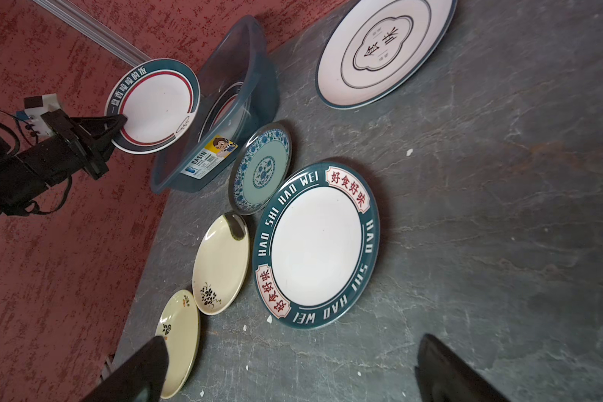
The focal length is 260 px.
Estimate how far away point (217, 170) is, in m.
0.523
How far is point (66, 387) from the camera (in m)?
0.605
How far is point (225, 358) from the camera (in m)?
0.352
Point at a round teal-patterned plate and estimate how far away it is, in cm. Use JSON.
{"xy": [263, 160], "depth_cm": 43.5}
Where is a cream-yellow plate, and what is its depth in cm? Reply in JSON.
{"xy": [177, 327], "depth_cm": 45.6}
